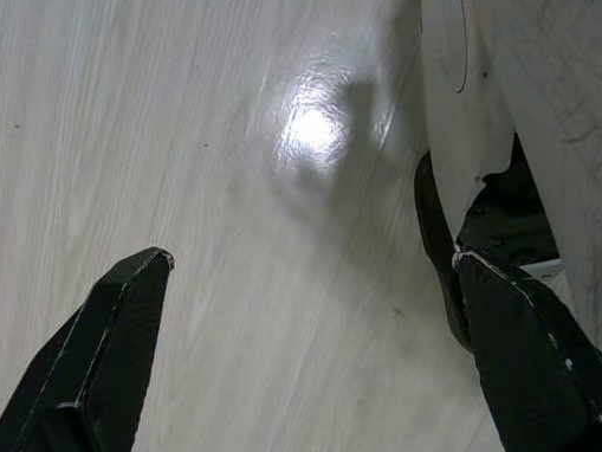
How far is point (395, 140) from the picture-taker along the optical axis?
0.449 meters

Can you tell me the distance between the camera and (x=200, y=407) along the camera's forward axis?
51.3 centimetres

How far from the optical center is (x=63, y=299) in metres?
0.498

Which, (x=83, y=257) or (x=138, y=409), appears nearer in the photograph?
(x=138, y=409)

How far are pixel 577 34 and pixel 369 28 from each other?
353mm

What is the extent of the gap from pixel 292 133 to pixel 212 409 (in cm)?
30.1

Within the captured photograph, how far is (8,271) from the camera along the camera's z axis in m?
0.495

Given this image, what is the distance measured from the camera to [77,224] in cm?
48.0

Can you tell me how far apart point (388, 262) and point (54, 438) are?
0.422 meters

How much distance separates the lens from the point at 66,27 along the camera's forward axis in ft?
1.449

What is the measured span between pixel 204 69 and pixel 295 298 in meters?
0.236

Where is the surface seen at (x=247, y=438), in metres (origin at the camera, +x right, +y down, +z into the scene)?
(-0.057, 0.226, 0.517)

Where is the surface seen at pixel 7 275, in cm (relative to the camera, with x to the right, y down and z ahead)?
(-30.8, 5.1, 49.7)

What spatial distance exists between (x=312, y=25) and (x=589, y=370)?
16.16 inches

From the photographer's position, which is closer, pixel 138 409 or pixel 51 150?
pixel 138 409

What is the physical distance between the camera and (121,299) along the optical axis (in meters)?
0.081

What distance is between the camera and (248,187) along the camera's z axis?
0.463 m

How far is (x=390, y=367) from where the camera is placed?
19.33 inches

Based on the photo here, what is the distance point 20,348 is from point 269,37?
16.39 inches

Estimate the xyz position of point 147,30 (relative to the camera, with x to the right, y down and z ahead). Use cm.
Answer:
(-14.2, -18.0, 43.6)

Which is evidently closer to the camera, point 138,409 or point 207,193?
point 138,409
